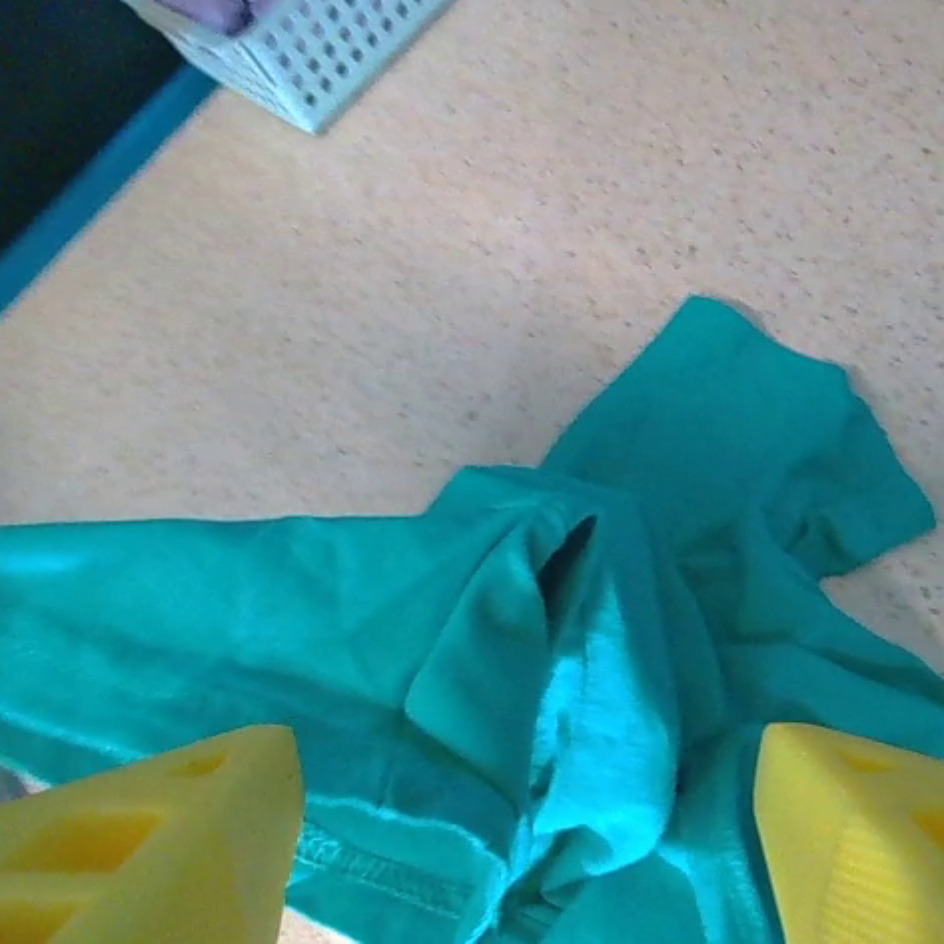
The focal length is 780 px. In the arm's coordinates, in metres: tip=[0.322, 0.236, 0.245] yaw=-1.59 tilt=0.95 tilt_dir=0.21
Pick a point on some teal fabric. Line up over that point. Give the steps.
Teal fabric: at (675, 523)
Spot straight below the gripper: (667, 810)
Error right in the picture ≈ -0.002 m
Error up in the picture ≈ 0.120 m
Picture right, in the arm's axes = (cos(yaw), sin(yaw)) = (cos(-1.59), sin(-1.59)) = (-0.019, -1.000)
Picture up, in the arm's axes = (-sin(yaw), cos(yaw)) = (1.000, -0.019)
Move = error right × picture right + error up × picture up = -0.002 × (-0.019, -1.000) + 0.120 × (1.000, -0.019) = (0.120, 0.000) m
New position = tip + move = (0.322, 0.236) + (0.120, 0.000) = (0.442, 0.236) m
Distance to move = √(0.120² + 0.000²) = 0.120 m
Lined up before the move (within 0.02 m)? 0.120 ≥ 0.02, so no
